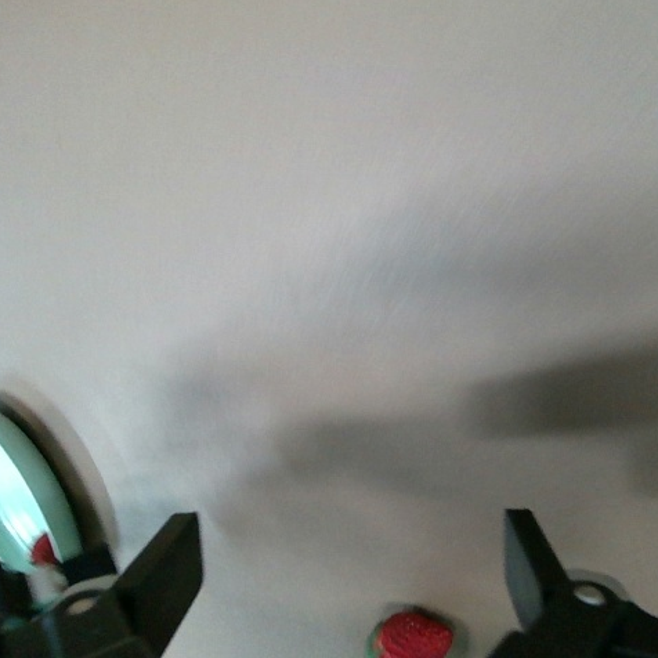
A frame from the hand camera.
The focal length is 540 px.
* **the red strawberry at (408, 633) offset left or right of the fingertips:** 2.0 cm right.
* **the red strawberry at (408, 633) approach-axis distance ahead of gripper:** 6.7 cm.
* **Tool tip up/down in camera frame to the red strawberry at (408, 633):** Down.
